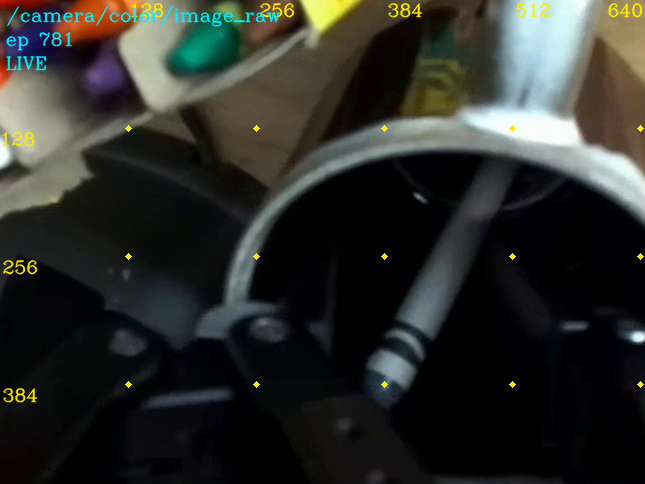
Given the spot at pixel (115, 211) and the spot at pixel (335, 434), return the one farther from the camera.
the spot at pixel (115, 211)
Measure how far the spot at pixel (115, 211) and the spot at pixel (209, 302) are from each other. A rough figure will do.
0.03 metres
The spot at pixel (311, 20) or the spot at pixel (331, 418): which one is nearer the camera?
the spot at pixel (331, 418)
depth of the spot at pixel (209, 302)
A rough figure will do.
0.23 metres
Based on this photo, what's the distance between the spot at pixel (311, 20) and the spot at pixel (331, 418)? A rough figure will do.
0.06 metres
